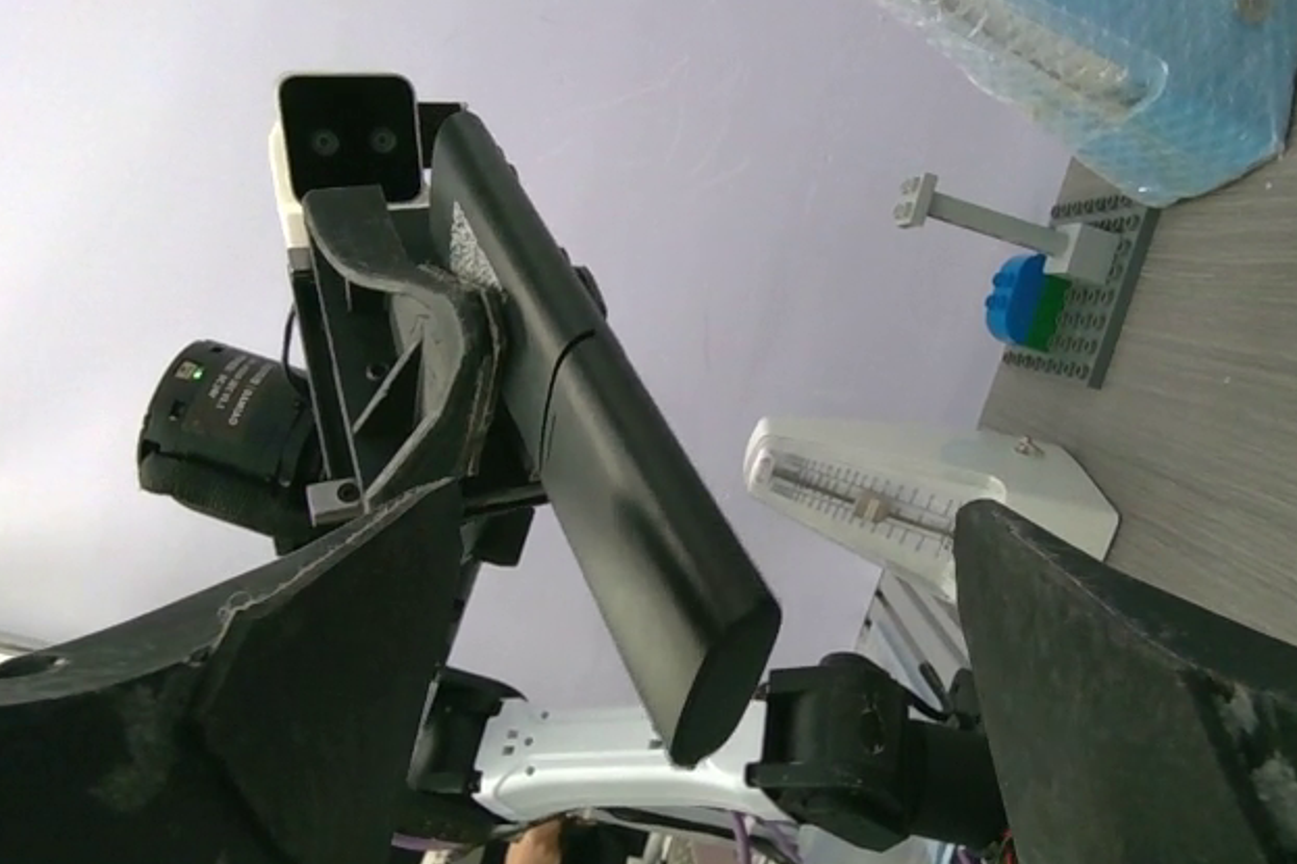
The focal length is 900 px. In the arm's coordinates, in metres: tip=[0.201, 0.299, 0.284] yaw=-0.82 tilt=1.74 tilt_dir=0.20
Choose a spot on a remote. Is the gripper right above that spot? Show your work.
Remote: pixel (615, 450)
Spot straight below the gripper: (702, 513)
Error right in the image ≈ 0.007 m (measured parallel to the ground, though from here the point appears left of the landing spot)
Error up in the image ≈ -0.004 m
Image right, in the arm's axes = (cos(yaw), sin(yaw)) = (cos(-0.82), sin(-0.82)) = (0.682, -0.731)
Image up, in the arm's axes = (-sin(yaw), cos(yaw)) = (0.731, 0.682)
Move = error right × image right + error up × image up = 0.007 × (0.682, -0.731) + (-0.004) × (0.731, 0.682) = (0.002, -0.008) m
Target = tip + move = (0.201, 0.299) + (0.002, -0.008) = (0.203, 0.291) m
Length of the move = √(0.002² + (-0.008)²) = 0.008 m
Lined up (within 0.02 m)? 0.008 < 0.02, so yes
